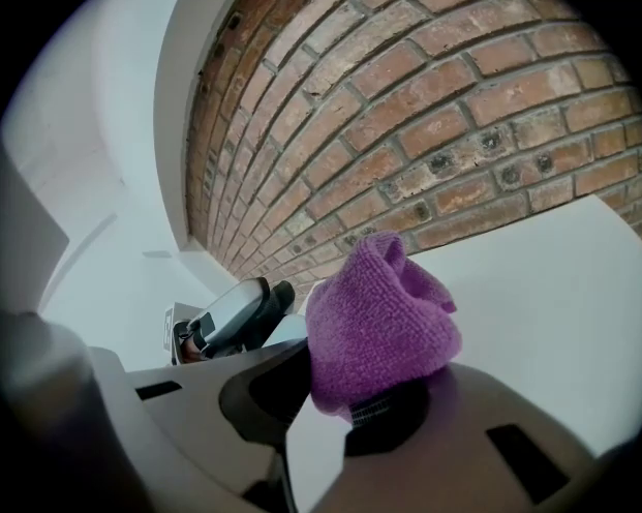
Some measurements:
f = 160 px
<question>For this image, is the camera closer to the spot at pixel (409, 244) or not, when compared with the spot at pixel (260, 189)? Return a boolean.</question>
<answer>true</answer>
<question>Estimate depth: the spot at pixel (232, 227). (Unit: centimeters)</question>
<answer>about 63cm</answer>
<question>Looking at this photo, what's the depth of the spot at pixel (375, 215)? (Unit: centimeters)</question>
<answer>about 31cm</answer>
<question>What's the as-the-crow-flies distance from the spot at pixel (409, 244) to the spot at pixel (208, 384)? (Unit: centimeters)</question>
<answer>about 37cm</answer>
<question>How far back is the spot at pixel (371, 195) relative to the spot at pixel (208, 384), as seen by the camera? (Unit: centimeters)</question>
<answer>about 25cm</answer>
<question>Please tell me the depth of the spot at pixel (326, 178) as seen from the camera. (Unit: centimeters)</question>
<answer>about 31cm</answer>
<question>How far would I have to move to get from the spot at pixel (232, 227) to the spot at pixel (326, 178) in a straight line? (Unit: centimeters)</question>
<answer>about 51cm</answer>
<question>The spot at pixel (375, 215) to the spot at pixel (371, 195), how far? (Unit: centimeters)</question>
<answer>about 4cm</answer>
